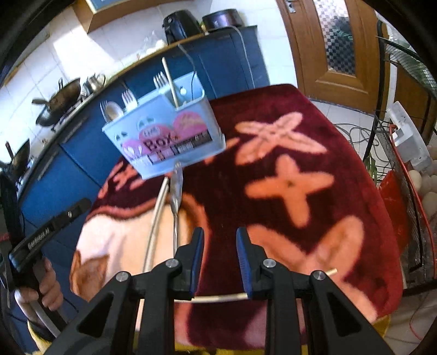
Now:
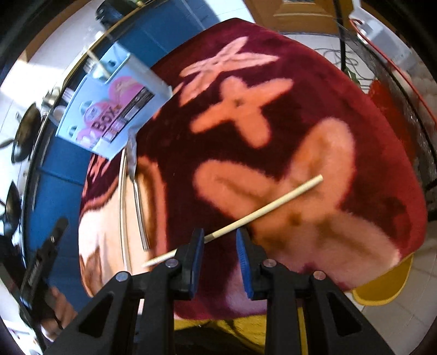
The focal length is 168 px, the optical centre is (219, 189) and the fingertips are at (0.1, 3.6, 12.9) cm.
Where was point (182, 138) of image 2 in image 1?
[234, 196]
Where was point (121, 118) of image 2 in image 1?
[174, 147]
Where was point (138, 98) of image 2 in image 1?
[197, 138]
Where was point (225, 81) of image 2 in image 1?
[280, 157]
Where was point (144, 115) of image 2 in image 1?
[195, 154]
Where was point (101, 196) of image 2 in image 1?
[126, 209]
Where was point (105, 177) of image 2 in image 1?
[136, 193]
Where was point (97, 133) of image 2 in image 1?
[144, 150]
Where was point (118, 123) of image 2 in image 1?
[169, 151]
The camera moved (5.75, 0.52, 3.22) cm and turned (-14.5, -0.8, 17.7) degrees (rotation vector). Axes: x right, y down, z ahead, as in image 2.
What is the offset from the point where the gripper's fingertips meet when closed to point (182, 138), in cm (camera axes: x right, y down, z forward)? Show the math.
In image 1: (234, 196)
Lens distortion: small
With the camera's turn undone = (234, 196) rotated by (14.5, 0.8, -17.7) degrees = (232, 148)
Parallax in x = 232 - 182 = 50 px
Pixels from centre = 232 - 219 = 13 px
Depth = (focal length * move right - pixels from centre * move ahead) / parallax = (168 * 5.75 - 13 * 3.22) / 50 = (966 - 41.86) / 50 = 924.14 / 50 = 18.5 cm
Right of the camera: about -4.3 cm
Down from the camera: about -5.9 cm
From the fingertips = (right, down, depth) - fingertips = (-4.3, -5.9, 18.5) - (0.1, 3.6, 12.9) = (-4.4, -9.5, 5.6) cm
Between the fingers? no
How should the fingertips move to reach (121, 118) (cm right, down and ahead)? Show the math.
In image 1: (174, 147)
Lens distortion: too large to triangulate
Depth by eye: about 22.1 cm
Right of the camera: about -15.8 cm
Down from the camera: about -11.6 cm
From the fingertips = (right, down, depth) - fingertips = (-15.8, -11.6, 22.1) - (0.1, 3.6, 12.9) = (-15.9, -15.2, 9.2) cm
Between the fingers? no
